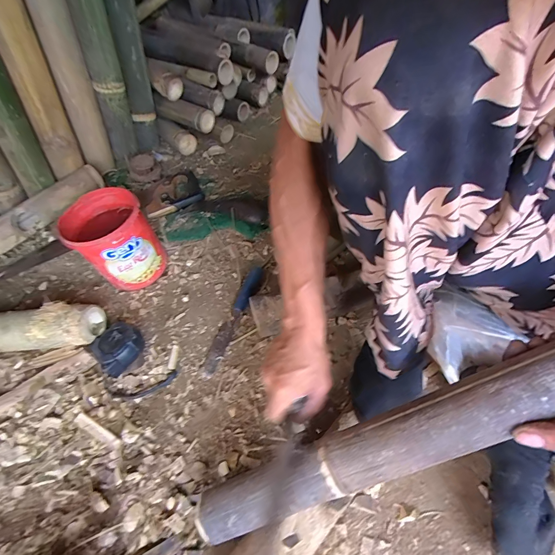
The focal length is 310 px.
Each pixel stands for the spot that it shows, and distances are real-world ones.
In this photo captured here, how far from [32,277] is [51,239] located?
0.327ft

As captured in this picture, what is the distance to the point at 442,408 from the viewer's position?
0.289 metres

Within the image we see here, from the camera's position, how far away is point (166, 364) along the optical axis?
54.2 centimetres

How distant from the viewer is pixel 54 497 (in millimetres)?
444

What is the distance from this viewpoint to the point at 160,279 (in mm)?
659

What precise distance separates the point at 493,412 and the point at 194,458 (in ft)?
1.273

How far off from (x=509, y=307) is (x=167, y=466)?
0.511 meters

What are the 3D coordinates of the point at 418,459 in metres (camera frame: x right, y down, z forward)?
(0.132, 0.170, 0.292)

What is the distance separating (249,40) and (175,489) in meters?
1.276

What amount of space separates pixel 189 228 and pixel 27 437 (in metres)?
0.468

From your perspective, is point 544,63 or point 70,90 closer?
point 544,63

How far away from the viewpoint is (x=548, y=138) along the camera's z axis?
0.171 metres

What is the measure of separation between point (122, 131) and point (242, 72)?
0.452 m

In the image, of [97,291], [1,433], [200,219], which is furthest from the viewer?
[200,219]

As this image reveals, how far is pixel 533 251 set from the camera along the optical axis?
0.277 m

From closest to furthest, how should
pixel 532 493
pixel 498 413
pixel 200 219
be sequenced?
pixel 498 413
pixel 532 493
pixel 200 219

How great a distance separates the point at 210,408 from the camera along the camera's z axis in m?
0.496

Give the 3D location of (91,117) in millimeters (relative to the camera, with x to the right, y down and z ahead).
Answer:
(-475, -410, 801)

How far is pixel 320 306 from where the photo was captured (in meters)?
0.377

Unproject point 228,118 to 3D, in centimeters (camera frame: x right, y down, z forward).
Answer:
(-15.4, -49.6, 97.8)

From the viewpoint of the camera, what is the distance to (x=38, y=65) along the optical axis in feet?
2.182

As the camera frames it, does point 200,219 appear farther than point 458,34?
Yes

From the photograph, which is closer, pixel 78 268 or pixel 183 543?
pixel 183 543
